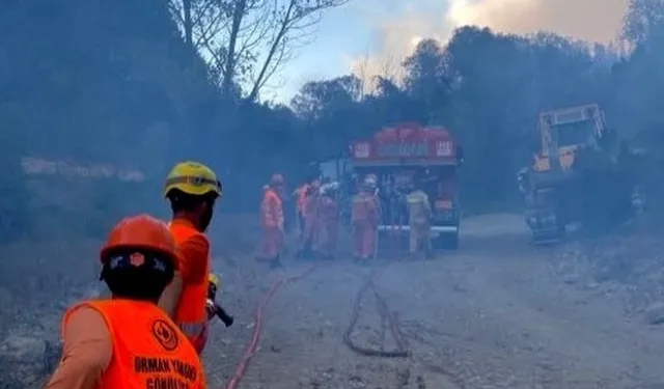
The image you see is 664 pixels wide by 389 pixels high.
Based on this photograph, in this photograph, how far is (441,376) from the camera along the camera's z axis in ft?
29.7

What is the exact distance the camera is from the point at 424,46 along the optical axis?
60656 mm

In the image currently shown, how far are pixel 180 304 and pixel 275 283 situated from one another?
12.4 metres

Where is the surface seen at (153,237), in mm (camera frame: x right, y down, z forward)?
(-438, 104, 2576)

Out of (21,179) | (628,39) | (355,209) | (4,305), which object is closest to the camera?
(4,305)

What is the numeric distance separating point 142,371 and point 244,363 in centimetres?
713

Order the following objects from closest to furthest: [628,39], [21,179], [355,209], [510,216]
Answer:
[21,179] < [355,209] < [510,216] < [628,39]

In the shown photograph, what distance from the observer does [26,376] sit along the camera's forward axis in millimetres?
8484

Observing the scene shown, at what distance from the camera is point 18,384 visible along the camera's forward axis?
26.6ft

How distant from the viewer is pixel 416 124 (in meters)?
23.4

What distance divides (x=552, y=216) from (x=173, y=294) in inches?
759

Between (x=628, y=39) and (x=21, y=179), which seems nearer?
(x=21, y=179)

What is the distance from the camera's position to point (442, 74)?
53188 millimetres

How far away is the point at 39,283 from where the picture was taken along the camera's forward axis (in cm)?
1402

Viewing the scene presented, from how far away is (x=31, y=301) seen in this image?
13.1 metres

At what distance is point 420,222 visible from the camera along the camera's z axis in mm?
20453

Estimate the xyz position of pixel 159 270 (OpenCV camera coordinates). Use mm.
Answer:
(-419, 184, 2551)

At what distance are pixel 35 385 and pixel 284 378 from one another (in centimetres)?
204

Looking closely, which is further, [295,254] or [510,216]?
[510,216]

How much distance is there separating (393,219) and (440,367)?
503 inches

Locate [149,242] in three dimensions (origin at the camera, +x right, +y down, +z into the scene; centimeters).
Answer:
(-44, 12, 255)

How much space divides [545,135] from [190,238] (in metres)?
21.1

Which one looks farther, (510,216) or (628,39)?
(628,39)
